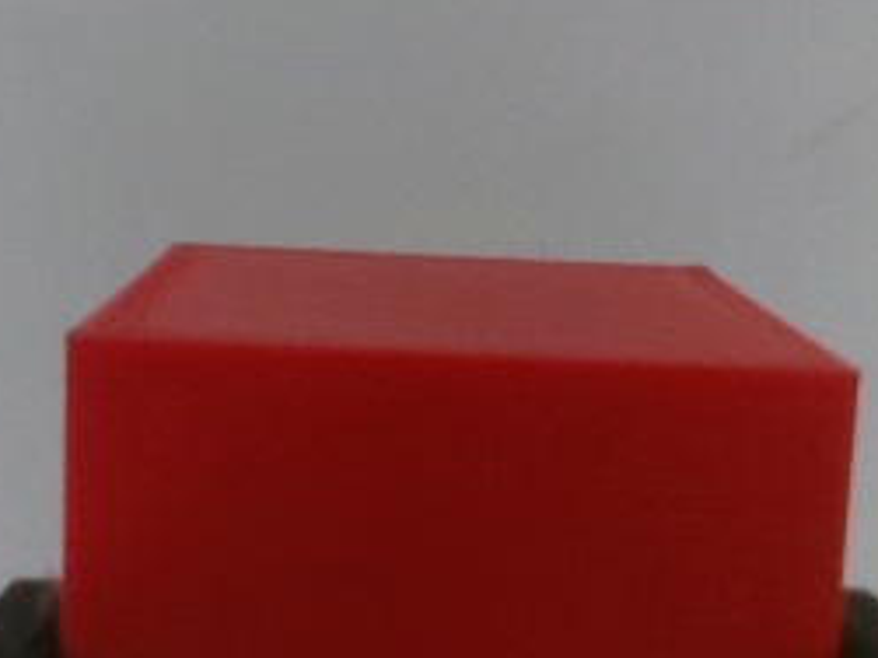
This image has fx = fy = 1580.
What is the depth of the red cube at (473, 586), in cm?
10.8
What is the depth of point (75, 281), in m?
0.26
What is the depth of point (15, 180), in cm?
25.7
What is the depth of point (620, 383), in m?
0.11
